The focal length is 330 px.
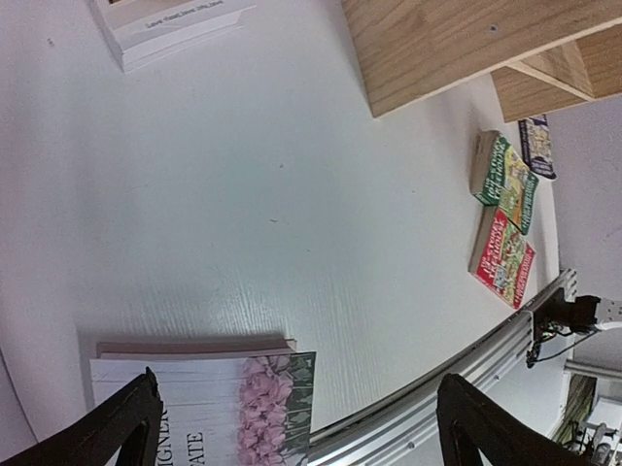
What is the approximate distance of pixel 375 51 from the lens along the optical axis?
0.390m

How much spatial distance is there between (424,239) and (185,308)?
0.335 meters

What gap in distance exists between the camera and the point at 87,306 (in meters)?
0.267

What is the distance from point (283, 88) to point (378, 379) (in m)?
0.397

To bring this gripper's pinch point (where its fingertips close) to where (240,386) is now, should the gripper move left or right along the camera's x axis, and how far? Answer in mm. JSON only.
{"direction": "left", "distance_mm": 58}

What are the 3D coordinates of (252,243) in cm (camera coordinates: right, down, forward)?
(-5.2, 1.6, 34.6)

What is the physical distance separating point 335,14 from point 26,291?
1.698 feet

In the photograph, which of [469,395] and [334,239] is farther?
[334,239]

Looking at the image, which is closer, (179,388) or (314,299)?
(179,388)

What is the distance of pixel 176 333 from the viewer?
305mm

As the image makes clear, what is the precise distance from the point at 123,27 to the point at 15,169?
0.176 metres

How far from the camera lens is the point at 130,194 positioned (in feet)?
0.959

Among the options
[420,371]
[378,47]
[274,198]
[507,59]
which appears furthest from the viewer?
[420,371]

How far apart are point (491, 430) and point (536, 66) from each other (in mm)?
371

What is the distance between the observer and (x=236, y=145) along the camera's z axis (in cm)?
34.2

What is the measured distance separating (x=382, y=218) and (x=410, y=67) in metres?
0.196

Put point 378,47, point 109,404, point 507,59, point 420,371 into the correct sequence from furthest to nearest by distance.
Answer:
1. point 420,371
2. point 378,47
3. point 507,59
4. point 109,404

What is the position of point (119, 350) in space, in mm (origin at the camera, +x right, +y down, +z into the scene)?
(-180, 121, 276)

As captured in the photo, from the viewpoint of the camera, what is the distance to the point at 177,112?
315mm

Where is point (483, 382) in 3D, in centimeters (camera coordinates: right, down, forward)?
(34.0, 28.9, 51.1)

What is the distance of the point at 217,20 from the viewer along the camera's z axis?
30.0cm

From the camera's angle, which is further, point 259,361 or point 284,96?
point 284,96

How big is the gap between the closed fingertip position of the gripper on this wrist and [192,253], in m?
0.251

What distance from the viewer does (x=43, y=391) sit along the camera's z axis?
0.774 feet

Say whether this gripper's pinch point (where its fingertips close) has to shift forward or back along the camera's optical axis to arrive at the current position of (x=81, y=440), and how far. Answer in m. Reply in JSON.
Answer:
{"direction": "back", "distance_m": 0.041}

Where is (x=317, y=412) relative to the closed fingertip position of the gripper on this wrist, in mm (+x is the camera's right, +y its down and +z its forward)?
(20, 178, 278)

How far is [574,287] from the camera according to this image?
0.721 metres
